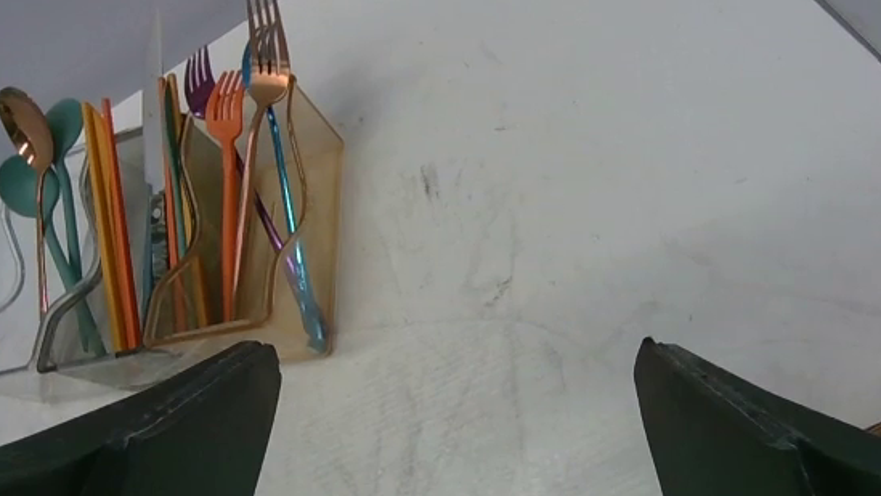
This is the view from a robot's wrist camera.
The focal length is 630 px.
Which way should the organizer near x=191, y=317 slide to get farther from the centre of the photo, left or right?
Left.
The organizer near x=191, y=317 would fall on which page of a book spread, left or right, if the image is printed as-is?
Left.
